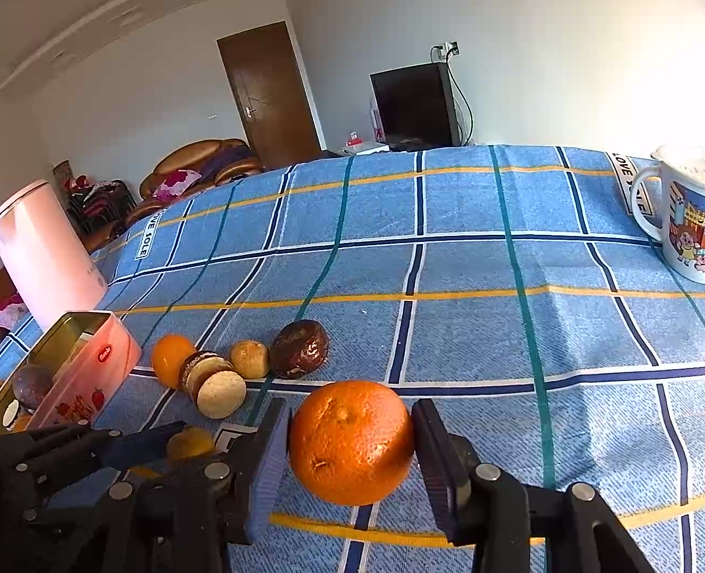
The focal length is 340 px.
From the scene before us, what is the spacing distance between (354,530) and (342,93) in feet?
11.251

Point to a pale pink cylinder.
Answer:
[44,256]

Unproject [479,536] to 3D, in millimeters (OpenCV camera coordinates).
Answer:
(30, 56, 56)

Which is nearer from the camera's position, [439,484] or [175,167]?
[439,484]

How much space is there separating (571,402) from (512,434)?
0.036m

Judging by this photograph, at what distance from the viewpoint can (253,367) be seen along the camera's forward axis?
0.624ft

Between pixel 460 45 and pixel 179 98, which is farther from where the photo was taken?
pixel 179 98

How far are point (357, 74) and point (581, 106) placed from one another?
206.4 centimetres

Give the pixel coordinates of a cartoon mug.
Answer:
(696, 218)

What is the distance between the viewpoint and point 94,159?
3.107m

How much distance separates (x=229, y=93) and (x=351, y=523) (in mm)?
4535

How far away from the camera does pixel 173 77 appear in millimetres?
3102

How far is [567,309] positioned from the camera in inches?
7.18

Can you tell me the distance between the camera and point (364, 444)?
93mm

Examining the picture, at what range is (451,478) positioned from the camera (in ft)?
0.231

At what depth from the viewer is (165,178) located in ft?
10.553

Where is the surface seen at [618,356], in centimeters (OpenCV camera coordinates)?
(15.1, 3.5, 14.2)

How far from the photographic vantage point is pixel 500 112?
47.93 inches

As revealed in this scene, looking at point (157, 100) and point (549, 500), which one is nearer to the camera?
point (549, 500)
